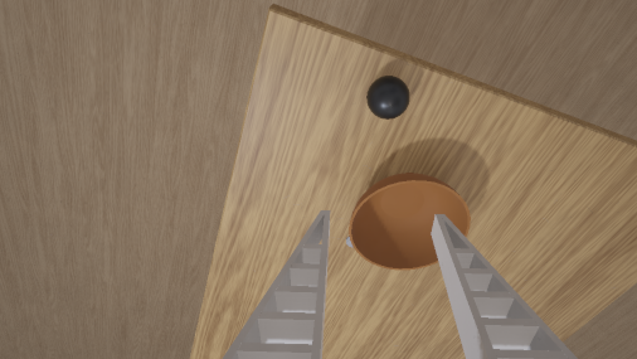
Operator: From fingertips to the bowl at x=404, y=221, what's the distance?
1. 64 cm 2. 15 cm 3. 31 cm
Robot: 3
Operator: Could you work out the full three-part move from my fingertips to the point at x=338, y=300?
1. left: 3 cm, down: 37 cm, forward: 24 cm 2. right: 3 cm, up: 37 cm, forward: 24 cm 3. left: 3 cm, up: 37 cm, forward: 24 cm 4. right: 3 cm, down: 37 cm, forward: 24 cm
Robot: 1
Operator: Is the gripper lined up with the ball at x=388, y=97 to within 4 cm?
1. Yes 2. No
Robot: 1
